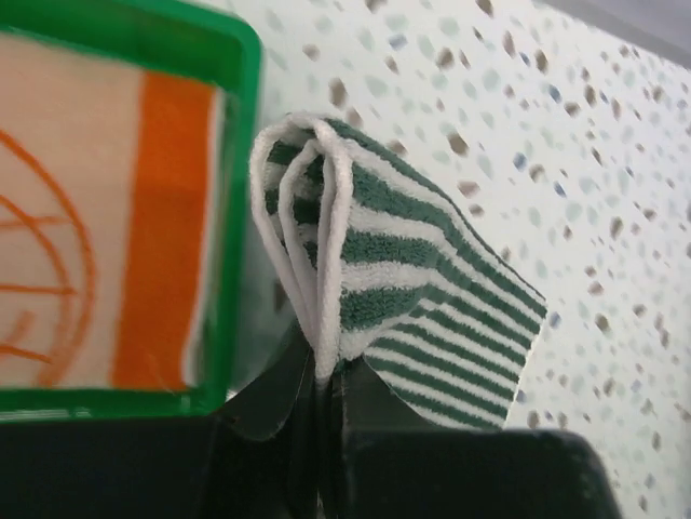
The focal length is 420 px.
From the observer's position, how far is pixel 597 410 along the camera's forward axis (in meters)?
0.446

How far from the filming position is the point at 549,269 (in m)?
0.407

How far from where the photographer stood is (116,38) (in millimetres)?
223

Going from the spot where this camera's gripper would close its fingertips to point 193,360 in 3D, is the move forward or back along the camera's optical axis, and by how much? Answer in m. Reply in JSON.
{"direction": "forward", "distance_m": 0.098}

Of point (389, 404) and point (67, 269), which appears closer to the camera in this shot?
point (389, 404)

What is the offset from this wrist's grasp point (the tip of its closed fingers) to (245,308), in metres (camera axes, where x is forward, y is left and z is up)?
(0.137, 0.064, -0.007)

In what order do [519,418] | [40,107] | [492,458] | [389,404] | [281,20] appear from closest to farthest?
[492,458], [389,404], [40,107], [281,20], [519,418]

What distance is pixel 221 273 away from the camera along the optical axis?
8.61 inches

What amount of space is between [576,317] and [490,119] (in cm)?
21.8

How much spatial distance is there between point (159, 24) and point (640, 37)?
0.497 m

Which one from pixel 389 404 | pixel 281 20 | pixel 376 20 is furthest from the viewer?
pixel 376 20

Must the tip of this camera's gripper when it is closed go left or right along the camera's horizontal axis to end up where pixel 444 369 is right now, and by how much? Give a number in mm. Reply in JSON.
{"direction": "right", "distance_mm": 58}

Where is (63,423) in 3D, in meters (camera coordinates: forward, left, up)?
(0.034, 0.023, -0.013)

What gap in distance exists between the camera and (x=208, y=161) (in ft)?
0.809

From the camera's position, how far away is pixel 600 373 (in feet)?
1.466

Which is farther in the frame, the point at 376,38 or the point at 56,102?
the point at 376,38

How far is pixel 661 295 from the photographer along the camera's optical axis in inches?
19.21

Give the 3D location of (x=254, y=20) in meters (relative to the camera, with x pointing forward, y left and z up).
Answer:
(0.281, 0.066, 0.163)

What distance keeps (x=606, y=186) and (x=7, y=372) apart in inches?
20.39

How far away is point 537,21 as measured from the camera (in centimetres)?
39.1

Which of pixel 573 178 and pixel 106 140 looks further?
pixel 573 178

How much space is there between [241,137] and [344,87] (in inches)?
4.84

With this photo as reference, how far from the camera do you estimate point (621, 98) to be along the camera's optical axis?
44.6cm

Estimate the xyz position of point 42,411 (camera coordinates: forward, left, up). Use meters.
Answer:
(0.220, 0.164, -0.078)

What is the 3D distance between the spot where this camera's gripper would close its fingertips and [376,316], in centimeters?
3.1

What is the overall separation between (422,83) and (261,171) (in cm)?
26.4

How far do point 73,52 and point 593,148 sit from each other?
44.8 cm
